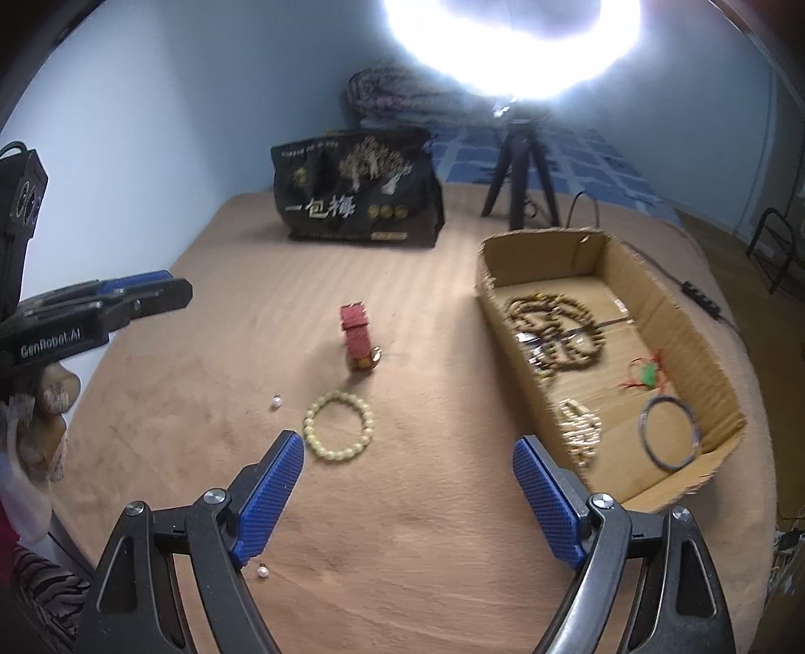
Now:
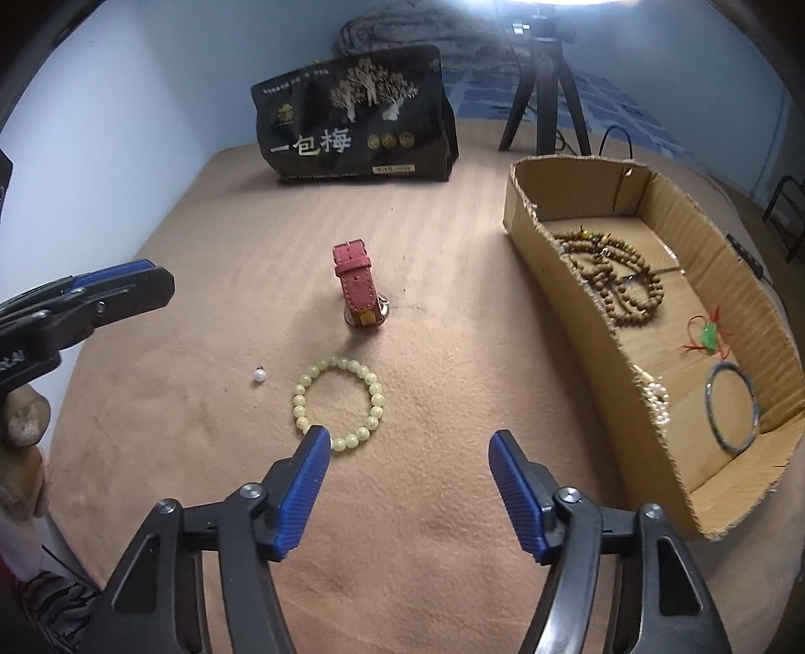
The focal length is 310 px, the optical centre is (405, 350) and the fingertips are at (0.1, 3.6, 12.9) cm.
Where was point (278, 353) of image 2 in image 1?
[292, 386]
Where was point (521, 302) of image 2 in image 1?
[483, 352]
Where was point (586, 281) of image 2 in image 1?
[534, 336]
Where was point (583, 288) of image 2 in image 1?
[519, 344]
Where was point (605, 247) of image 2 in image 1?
[556, 306]
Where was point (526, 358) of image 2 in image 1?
[483, 395]
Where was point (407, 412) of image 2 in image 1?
[391, 433]
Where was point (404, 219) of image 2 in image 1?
[395, 282]
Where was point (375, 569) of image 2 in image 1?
[363, 550]
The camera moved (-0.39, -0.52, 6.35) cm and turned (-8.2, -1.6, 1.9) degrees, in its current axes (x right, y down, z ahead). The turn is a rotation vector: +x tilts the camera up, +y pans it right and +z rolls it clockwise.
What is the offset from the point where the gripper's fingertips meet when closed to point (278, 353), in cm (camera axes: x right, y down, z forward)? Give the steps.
In image 1: (292, 386)
Lens distortion: small
With the camera's turn undone = (292, 386) rotated by (8.2, 1.6, -1.9) degrees = (303, 345)
Shift in x = 303 - 278 = 25 px
Pixels from centre = 303 - 405 = -102 px
Depth = (focal length × move right - pixels from centre × move ahead) / shift = (310 × (-0.39) - (-102) × 6.35) / 25 = (-120.9 - (-647.7)) / 25 = 526.8 / 25 = 21.1 cm
Right of the camera ≈ -9.1 cm
Down from the camera ≈ 0.3 cm
From the fingertips = (right, down, depth) - fingertips = (-9.1, 0.3, 21.1) - (0.1, 3.6, 12.9) = (-9.2, -3.3, 8.2) cm
Would the fingertips close on that exact spot? no
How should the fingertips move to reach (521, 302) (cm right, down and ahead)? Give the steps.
In image 1: (483, 352)
Lens distortion: too large to triangulate
Estimated depth ≈ 20.1 cm
Right of the camera ≈ 8.0 cm
Down from the camera ≈ -3.3 cm
From the fingertips = (right, down, depth) - fingertips = (8.0, -3.3, 20.1) - (0.1, 3.6, 12.9) = (7.9, -6.9, 7.2) cm
Would the fingertips close on that exact spot? no
